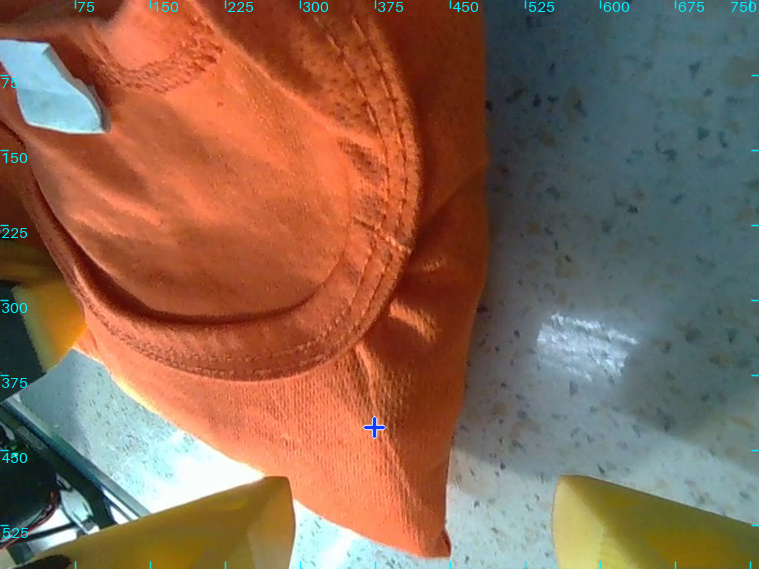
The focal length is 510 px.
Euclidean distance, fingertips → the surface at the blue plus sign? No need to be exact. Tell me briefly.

The surface at the blue plus sign lies roughly 2 cm from the fingertips.

